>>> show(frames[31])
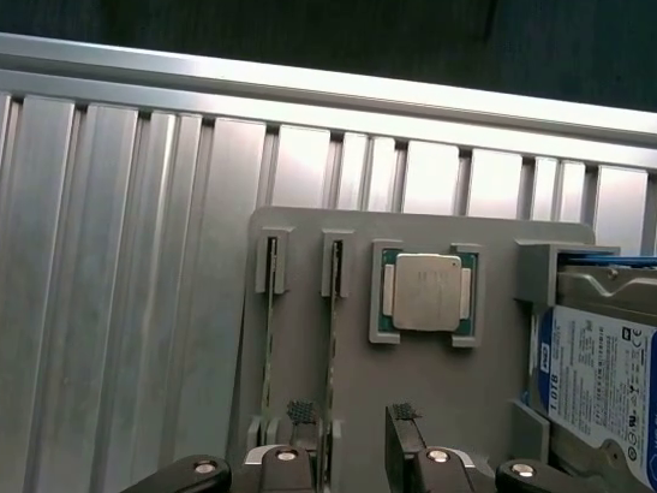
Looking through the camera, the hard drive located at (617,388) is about 194 millimeters away.
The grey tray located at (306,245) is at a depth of 282 millimeters.
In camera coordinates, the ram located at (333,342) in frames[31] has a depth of 270 millimeters.
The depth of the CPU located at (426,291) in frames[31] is 267 millimeters.
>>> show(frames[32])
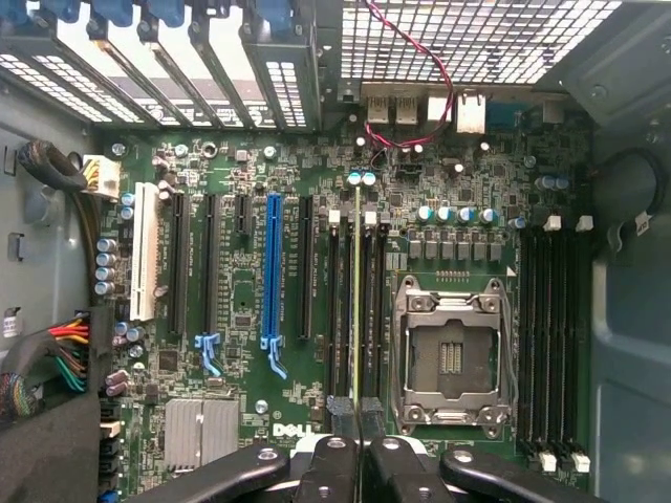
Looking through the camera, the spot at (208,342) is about 254 millimeters away.
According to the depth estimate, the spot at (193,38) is 164 millimeters from the camera.
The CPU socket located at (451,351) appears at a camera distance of 264 millimeters.
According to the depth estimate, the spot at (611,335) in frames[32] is 252 millimeters from the camera.
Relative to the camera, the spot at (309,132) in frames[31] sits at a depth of 290 millimeters.
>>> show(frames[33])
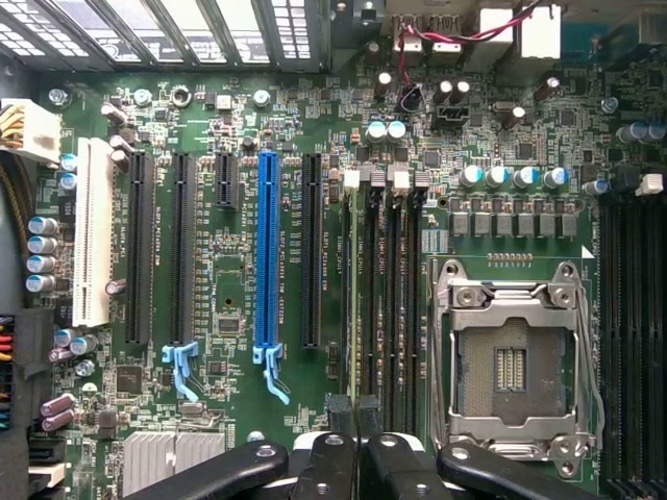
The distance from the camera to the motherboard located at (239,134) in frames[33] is 200 millimeters.
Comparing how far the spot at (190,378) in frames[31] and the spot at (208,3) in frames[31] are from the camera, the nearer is the spot at (190,378) in frames[31].
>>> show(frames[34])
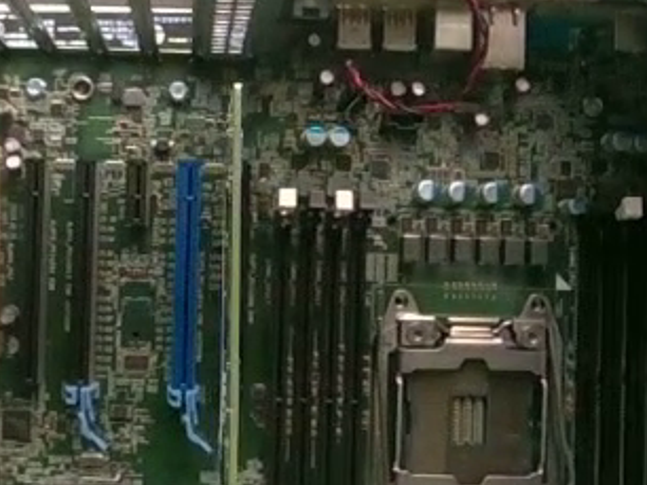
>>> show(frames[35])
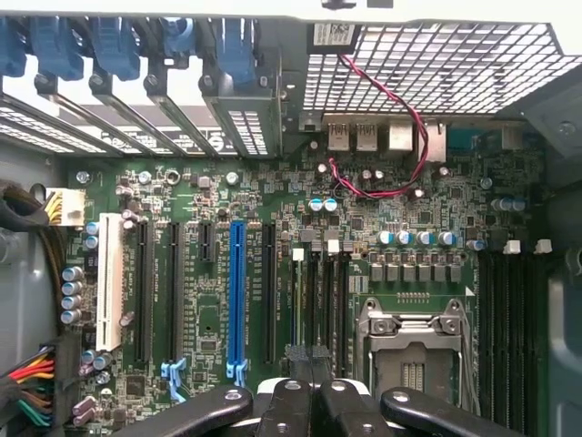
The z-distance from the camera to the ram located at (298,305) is 234 millimeters.
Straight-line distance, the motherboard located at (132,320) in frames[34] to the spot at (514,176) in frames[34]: 167 millimeters.
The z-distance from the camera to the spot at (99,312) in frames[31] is 285 millimeters.
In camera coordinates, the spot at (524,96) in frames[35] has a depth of 180 millimeters.
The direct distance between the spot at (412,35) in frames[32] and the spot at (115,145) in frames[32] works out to 200 millimeters.
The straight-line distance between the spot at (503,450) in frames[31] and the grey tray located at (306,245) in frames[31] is 169 millimeters.
